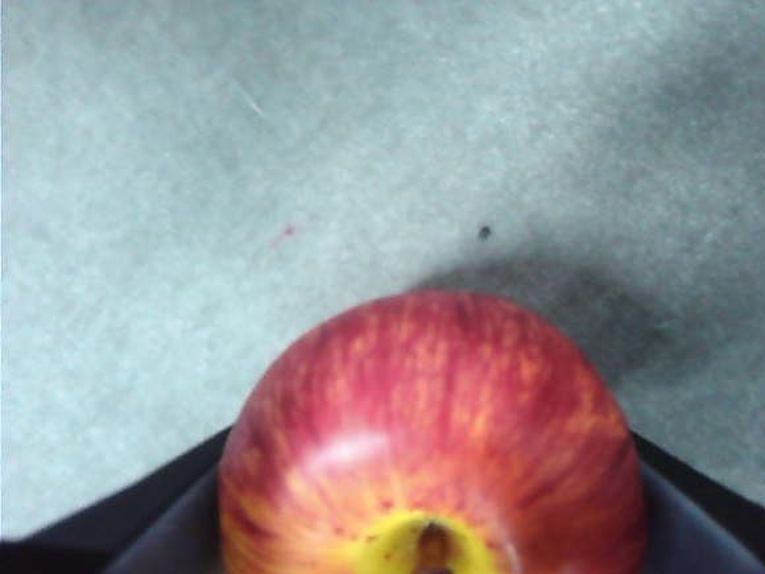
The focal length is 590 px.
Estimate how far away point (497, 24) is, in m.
0.13
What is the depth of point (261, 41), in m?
0.14
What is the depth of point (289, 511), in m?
0.08
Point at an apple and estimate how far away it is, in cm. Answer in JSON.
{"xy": [431, 467], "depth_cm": 8.0}
